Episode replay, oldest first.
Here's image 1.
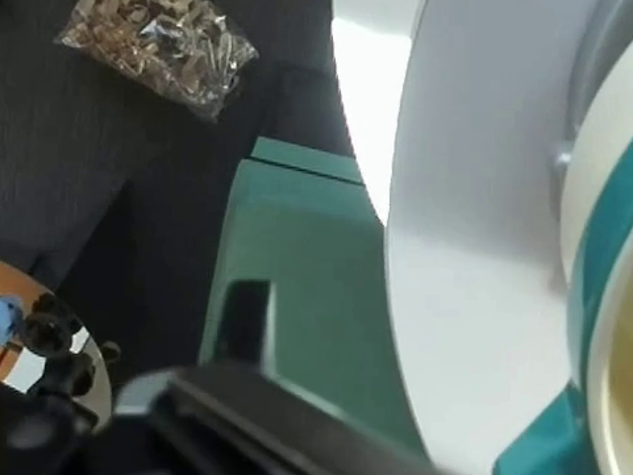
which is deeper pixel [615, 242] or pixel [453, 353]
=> pixel [453, 353]
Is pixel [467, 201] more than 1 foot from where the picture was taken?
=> no
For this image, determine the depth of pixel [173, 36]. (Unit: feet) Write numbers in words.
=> five feet
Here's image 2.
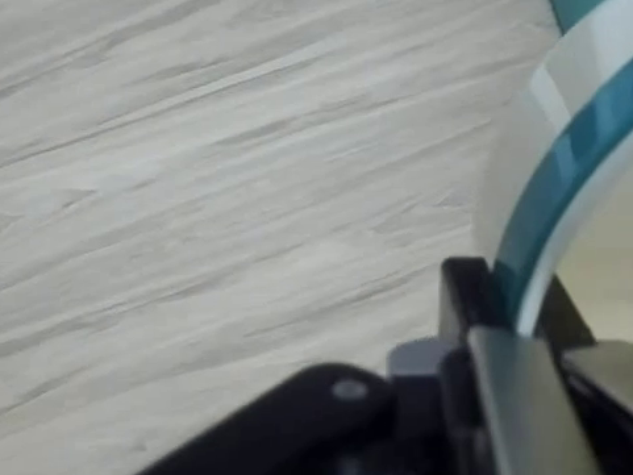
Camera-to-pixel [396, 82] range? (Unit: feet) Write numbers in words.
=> five feet
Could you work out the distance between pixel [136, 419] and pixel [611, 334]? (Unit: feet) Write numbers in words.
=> four feet
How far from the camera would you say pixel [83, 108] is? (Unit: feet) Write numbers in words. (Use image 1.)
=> five feet
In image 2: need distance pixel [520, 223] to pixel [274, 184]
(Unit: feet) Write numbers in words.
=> four feet
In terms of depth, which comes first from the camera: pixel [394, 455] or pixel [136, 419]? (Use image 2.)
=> pixel [394, 455]
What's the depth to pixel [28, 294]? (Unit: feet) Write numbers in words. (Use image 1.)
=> five feet
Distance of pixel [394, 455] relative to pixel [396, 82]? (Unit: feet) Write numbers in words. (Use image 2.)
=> four feet
